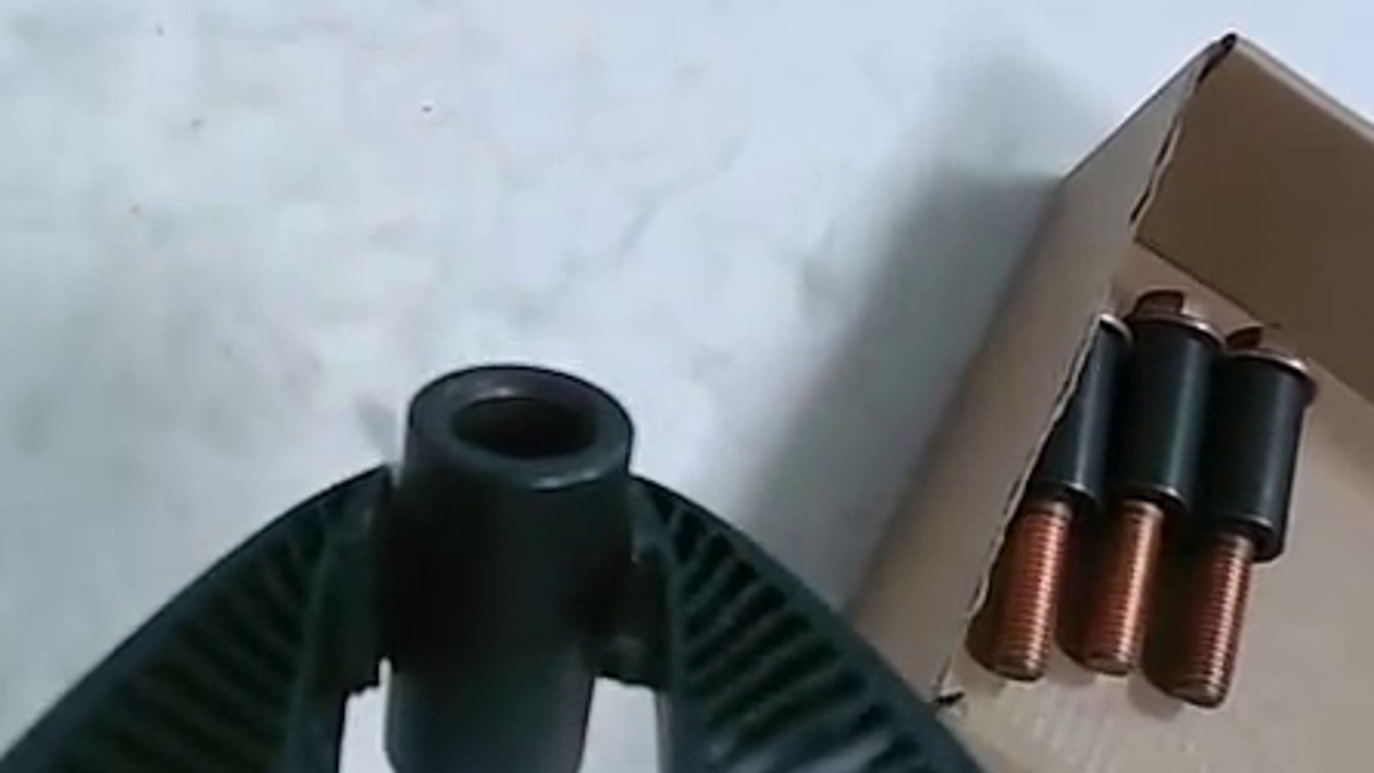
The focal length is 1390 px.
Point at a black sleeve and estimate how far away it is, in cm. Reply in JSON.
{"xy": [506, 595], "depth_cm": 11.9}
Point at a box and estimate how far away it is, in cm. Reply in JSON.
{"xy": [1341, 226], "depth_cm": 25.9}
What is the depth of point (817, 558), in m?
0.232
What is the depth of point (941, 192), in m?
0.279
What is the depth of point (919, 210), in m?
0.275
